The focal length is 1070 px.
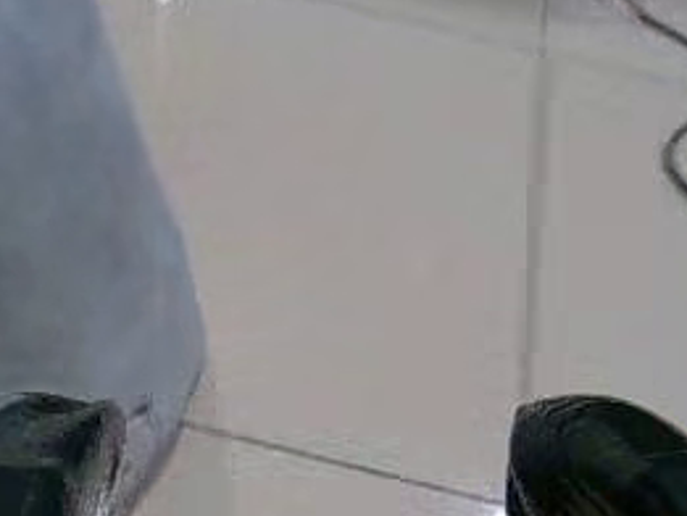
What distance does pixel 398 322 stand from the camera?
0.872 m

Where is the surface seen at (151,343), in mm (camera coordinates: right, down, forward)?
(-120, 54, 662)

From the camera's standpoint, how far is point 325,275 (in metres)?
0.888

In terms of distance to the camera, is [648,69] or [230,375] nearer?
[230,375]

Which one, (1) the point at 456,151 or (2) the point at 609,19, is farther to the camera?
(2) the point at 609,19

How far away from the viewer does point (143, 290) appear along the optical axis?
64.3 centimetres

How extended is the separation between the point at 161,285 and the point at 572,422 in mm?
588

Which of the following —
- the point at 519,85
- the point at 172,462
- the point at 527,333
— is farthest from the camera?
the point at 519,85

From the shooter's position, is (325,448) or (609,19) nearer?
(325,448)

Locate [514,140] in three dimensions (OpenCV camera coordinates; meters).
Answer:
(0.156, -0.106, 1.031)

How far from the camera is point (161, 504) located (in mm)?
733

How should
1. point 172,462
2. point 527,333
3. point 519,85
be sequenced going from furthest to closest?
1. point 519,85
2. point 527,333
3. point 172,462

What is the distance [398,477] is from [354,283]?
178 mm

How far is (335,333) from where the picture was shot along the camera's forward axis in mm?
854

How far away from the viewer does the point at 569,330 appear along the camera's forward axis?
0.896 m

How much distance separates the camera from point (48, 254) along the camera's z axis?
0.545 metres

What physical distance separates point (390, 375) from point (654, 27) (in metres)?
0.558

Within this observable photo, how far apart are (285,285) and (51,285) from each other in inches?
13.25

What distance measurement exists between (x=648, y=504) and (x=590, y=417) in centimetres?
2.2

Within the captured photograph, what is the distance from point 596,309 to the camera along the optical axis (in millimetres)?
916

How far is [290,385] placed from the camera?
0.816m

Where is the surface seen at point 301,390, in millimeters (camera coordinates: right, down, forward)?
(-33, 102, 814)

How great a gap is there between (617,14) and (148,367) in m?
0.737
